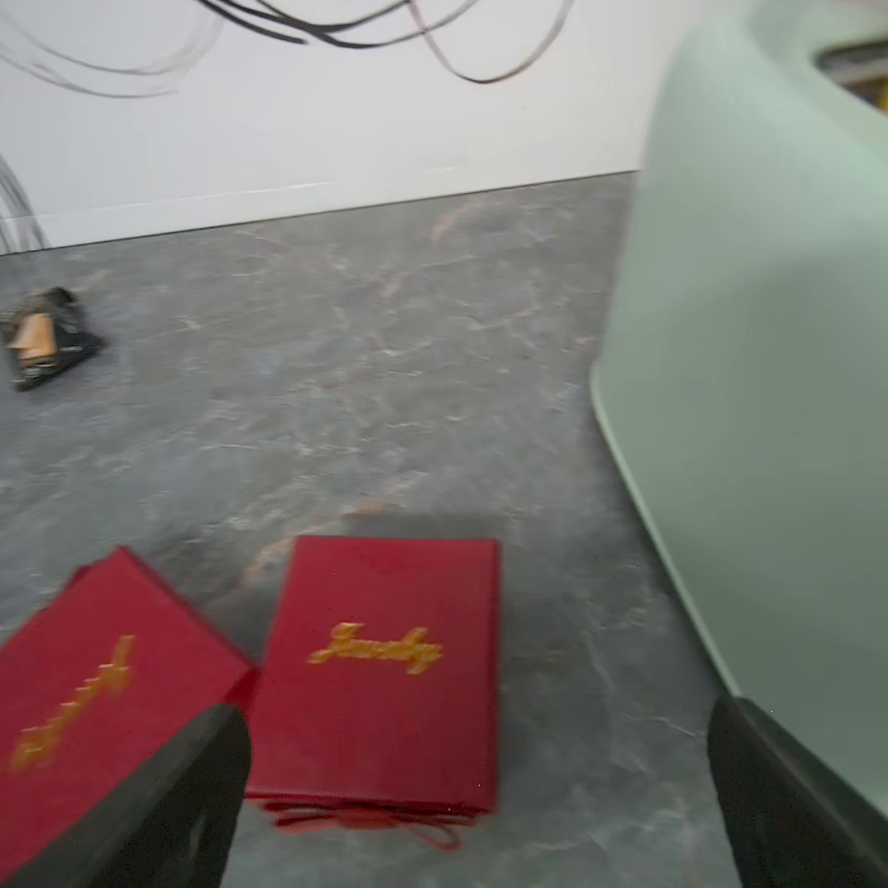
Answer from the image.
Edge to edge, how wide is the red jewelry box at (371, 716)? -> around 8.1 cm
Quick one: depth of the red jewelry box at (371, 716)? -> around 16.3 cm
